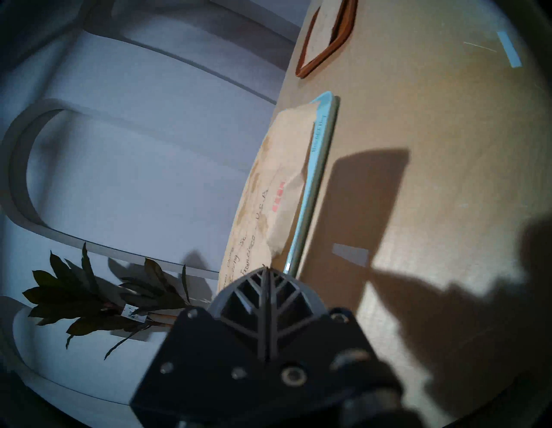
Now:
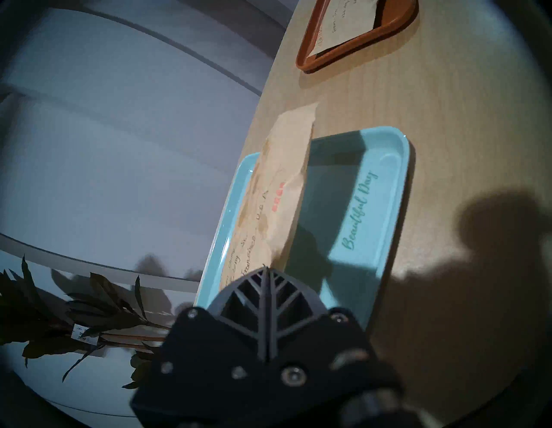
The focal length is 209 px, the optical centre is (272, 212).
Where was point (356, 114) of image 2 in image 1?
[323, 91]
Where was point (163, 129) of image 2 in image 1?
[205, 142]
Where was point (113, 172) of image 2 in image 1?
[164, 179]
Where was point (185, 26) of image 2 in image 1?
[217, 55]
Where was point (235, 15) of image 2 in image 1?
[259, 41]
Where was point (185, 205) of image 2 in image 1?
[224, 207]
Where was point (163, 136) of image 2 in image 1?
[206, 147]
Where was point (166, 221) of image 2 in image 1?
[208, 220]
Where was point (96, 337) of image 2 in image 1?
[144, 316]
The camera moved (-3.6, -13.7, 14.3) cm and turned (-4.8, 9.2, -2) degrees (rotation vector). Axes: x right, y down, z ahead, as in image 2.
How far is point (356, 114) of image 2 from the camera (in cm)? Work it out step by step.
In image 1: (323, 91)
Lens distortion: too large to triangulate
Estimated depth: about 17.8 cm
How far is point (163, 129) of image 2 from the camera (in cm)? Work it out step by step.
In image 1: (205, 142)
Lens distortion: too large to triangulate
Estimated depth: about 105.5 cm
